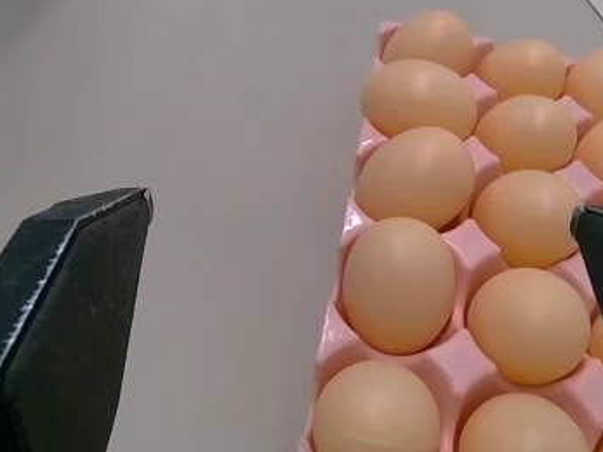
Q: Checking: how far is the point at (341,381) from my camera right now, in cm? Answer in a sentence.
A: The point at (341,381) sits 21.6 cm from the camera.
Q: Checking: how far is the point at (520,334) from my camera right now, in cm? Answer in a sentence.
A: The point at (520,334) sits 22.5 cm from the camera.
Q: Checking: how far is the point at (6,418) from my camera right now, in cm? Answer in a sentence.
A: The point at (6,418) sits 6.0 cm from the camera.
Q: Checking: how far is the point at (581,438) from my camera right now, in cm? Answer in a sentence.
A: The point at (581,438) sits 20.9 cm from the camera.
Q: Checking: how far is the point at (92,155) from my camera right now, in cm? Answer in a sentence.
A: The point at (92,155) sits 31.0 cm from the camera.
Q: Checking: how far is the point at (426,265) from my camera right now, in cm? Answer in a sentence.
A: The point at (426,265) sits 23.4 cm from the camera.
